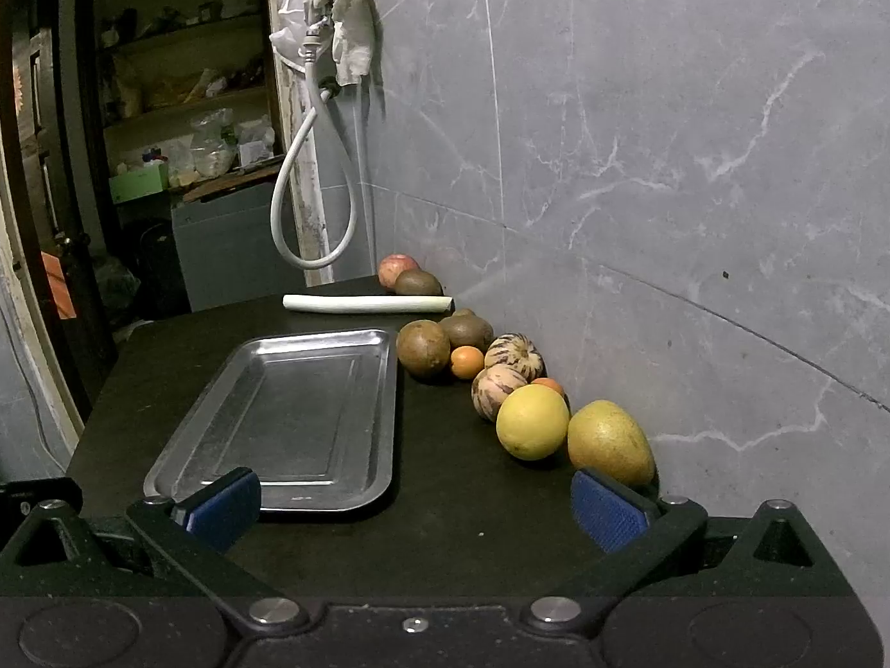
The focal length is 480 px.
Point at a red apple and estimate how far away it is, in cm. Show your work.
Location: (396, 265)
Edges: (379, 281), (409, 256)
Span in the image = sqrt((409 - 379)^2 + (281 - 256)^2) = 39 px
Physical span: about 6.0 cm
Distance from the camera = focal length * physical span / span in the image = 480 * 6.0 / 39 = 73.8 cm
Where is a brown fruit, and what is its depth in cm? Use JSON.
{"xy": [424, 347], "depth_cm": 47.7}
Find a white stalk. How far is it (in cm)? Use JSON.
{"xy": [368, 302], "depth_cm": 66.6}
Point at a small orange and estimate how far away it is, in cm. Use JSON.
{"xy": [466, 360], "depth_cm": 48.1}
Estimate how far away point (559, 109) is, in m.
0.330
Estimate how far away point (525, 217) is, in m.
0.425
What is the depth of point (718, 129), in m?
0.201
